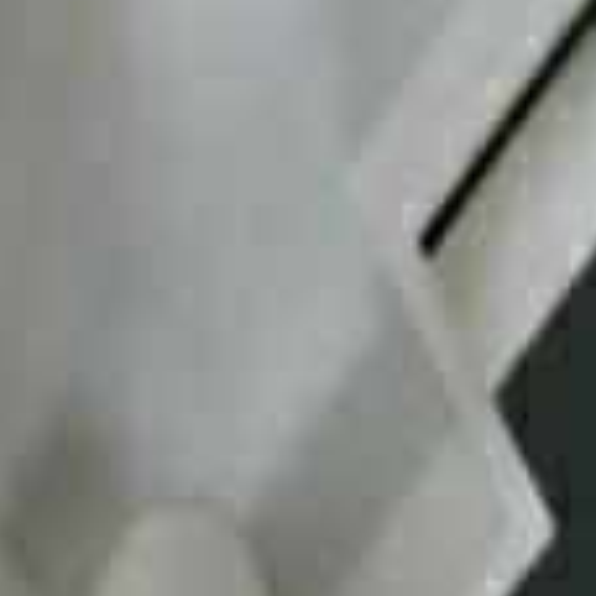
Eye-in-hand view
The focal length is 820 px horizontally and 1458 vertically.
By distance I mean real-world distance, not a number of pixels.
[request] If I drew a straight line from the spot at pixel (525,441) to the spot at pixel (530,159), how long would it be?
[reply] 36 millimeters
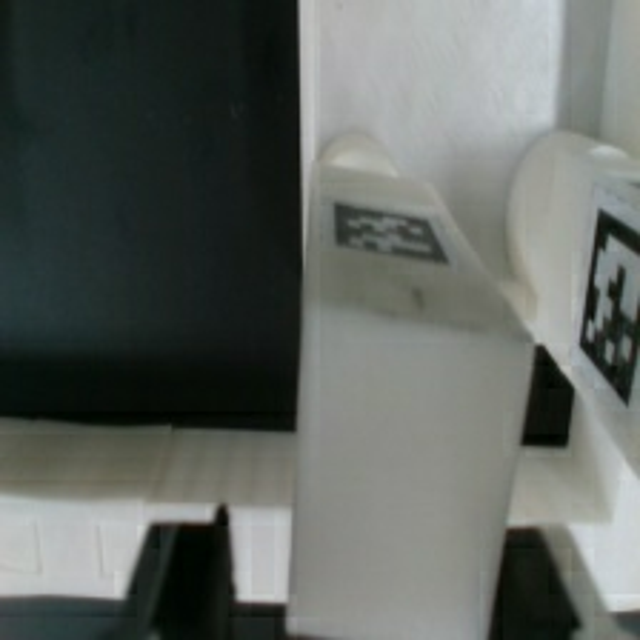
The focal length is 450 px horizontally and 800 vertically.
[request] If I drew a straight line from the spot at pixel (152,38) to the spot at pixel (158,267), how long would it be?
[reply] 43 millimeters
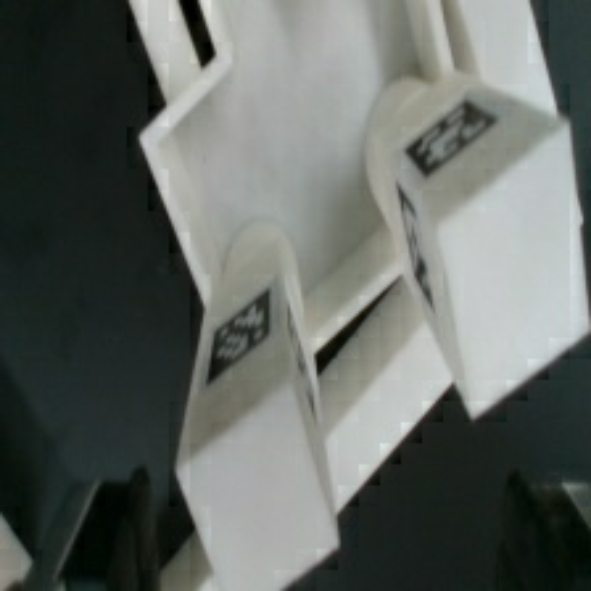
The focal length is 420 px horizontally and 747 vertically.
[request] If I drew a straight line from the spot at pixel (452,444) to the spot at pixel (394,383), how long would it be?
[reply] 61 millimeters
